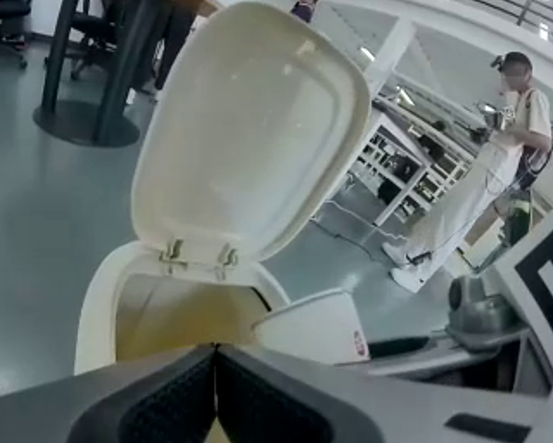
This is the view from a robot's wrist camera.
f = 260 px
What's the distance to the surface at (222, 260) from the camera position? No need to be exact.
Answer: Along the camera's viewing axis, the surface at (222, 260) is 281 mm out.
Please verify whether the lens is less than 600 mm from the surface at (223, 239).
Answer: yes
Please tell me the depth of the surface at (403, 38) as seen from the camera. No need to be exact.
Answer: The camera depth at the surface at (403, 38) is 3119 mm.
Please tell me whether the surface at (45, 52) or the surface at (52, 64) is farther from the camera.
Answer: Between the surface at (45, 52) and the surface at (52, 64), the one lying at greater depth is the surface at (45, 52).
